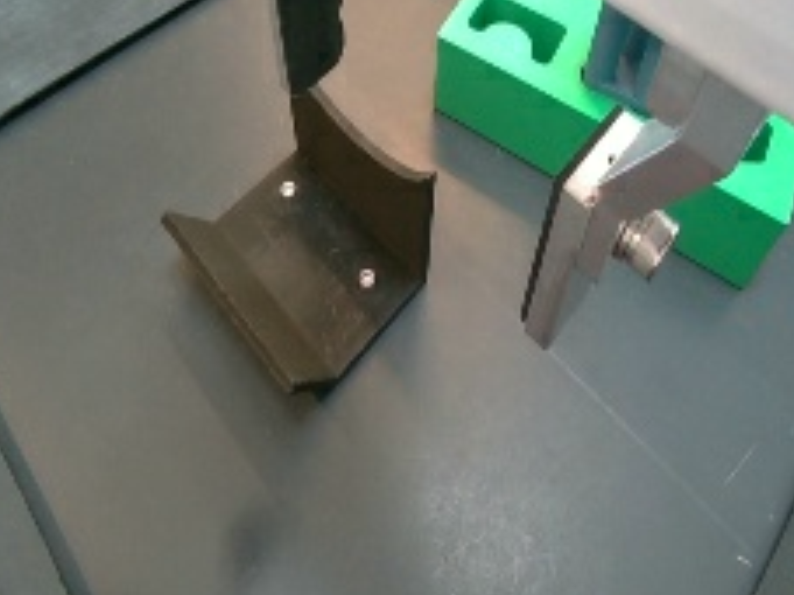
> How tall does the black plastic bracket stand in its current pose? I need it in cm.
~6.1 centimetres
